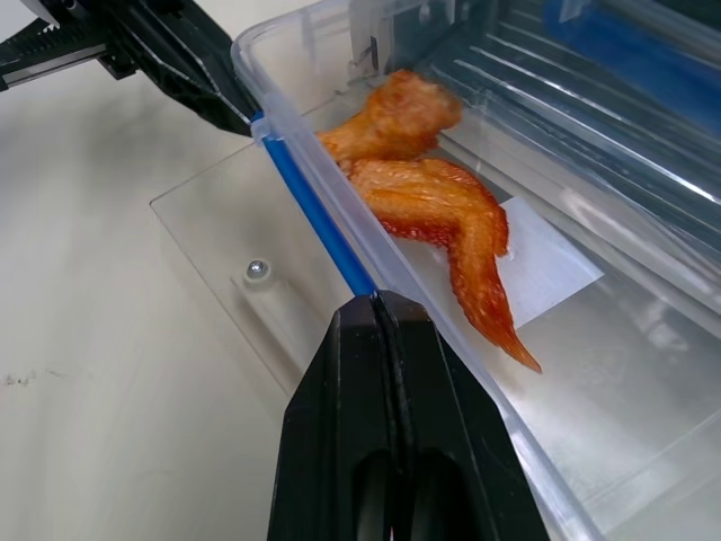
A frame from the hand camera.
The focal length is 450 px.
1. closest to cam between the blue clip strip at <317, 215> and the point at <181, 290>?
The blue clip strip at <317, 215>.
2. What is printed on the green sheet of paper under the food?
The paper is white, not green, and no printing can be seen on it.
3. The point at <107, 380> and the point at <198, 58>: which one is nearer to the camera?
The point at <198, 58>.
4. Please verify whether the lens is less than 8cm from the point at <555, 222>. True or false?
False.
5. I'd like the distance from the camera to the point at <370, 283>. (in cm)
Around 11.1cm.
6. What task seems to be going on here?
Two black grippers seem to be handling the edge of the food container, perhaps to open or close it.
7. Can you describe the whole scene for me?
A clear plastic container with blue edging sits on a pale surface, holding what looks like a browned chicken wing and a piece of white paper. Black gripper jaws reach in from the bottom to the container's near edge, and another black device touches the container at the upper left. A clear flat plate with a shiny screw-like part lies beside the container.
